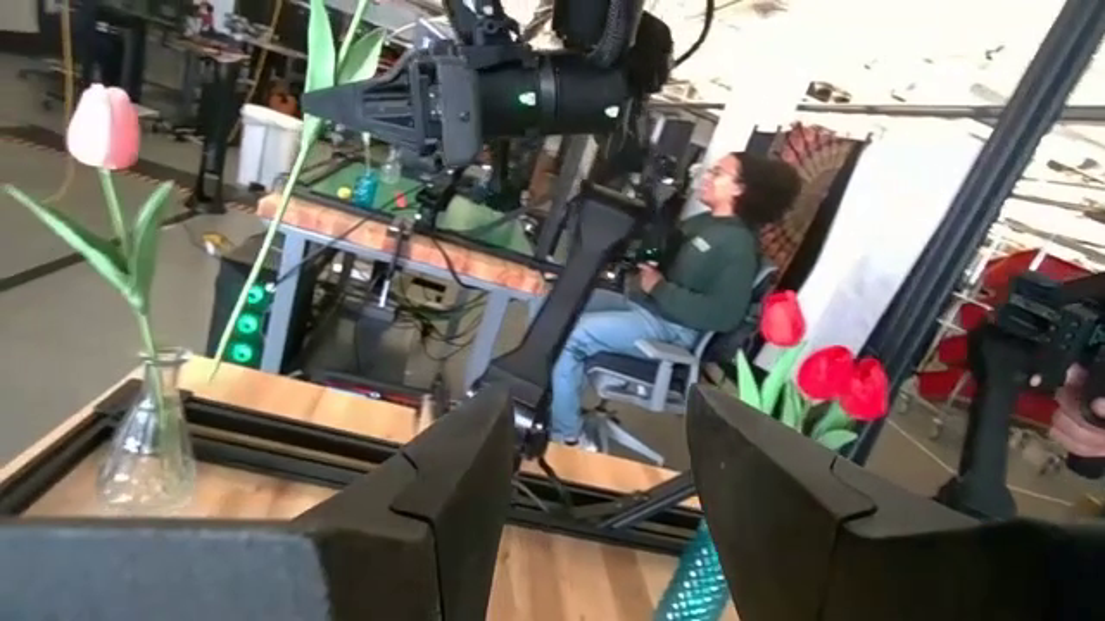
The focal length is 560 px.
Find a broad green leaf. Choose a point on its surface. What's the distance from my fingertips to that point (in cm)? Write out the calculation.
Where the fingertips would meet: at (607, 413), depth ≈ 11.0 cm
Broad green leaf: at (147, 221), depth ≈ 36.4 cm
Ahead = object depth − fingertip depth = 36.4 − 11.0 = 25.4 cm
Right of the fingertips ≈ -27.9 cm
Down from the fingertips ≈ -8.1 cm
Straight-line distance = √(ahead² + right² + down²) = √(25.4² + (-27.9)² + (-8.1)²) = 38.6 cm
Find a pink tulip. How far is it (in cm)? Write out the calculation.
Pixel: (106, 130)
Edges: (98, 166), (112, 88)
Span in pixels = √((112 − 98)² + (166 − 88)²) = 79 px
Real span ≈ 5.0 cm
Depth = focal length × real span ÷ span in pixels = 560 × 5.0 ÷ 79 = 35.4 cm
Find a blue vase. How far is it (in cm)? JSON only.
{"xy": [696, 594], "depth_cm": 50.9}
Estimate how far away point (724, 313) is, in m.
2.03
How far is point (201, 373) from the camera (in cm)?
64.3
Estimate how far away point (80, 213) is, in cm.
295.5
